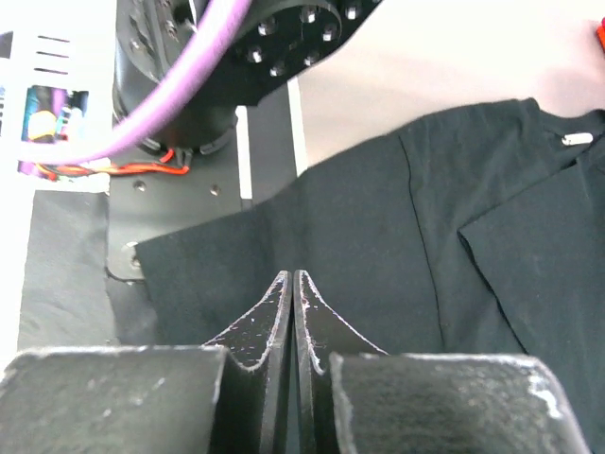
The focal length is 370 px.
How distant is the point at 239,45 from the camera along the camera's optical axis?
123 mm

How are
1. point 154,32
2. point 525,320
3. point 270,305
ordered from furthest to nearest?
point 525,320 > point 154,32 > point 270,305

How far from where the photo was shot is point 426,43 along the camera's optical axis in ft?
1.135

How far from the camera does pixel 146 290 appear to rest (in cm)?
18.6

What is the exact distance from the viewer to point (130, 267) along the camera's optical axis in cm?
18.4

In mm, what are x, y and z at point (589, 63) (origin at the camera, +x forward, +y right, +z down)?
(457, 358, -207)

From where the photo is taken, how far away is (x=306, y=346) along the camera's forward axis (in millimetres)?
78

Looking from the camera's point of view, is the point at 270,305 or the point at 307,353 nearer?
the point at 307,353

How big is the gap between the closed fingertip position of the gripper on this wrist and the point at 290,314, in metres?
0.048

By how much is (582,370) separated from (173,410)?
36.5cm

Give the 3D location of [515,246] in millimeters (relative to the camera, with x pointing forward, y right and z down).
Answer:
(303, 176, 13)

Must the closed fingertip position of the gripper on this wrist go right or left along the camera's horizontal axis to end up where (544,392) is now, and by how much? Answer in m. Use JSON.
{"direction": "right", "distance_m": 0.025}

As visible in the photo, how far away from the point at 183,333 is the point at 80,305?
0.050m

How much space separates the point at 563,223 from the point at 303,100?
266mm

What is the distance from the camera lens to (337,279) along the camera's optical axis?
234mm

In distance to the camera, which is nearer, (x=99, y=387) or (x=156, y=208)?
(x=99, y=387)

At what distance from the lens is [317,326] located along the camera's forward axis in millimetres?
91

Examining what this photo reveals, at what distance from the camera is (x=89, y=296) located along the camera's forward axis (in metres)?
0.176

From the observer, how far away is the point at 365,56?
12.15 inches

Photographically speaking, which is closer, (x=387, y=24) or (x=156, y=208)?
(x=156, y=208)

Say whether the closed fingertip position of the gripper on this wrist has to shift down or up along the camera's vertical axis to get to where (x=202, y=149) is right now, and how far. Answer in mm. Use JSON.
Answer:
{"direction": "up", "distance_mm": 65}

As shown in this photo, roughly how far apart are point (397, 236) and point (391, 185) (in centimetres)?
3.8

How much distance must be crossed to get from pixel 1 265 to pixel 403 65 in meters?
0.318

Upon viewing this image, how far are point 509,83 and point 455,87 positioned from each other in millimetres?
82

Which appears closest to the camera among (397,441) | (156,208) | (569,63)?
(397,441)

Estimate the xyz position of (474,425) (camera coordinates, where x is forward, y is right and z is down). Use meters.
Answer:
(0.030, 0.014, 0.016)

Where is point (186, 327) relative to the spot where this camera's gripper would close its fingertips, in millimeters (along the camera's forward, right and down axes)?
(37, -55, 29)
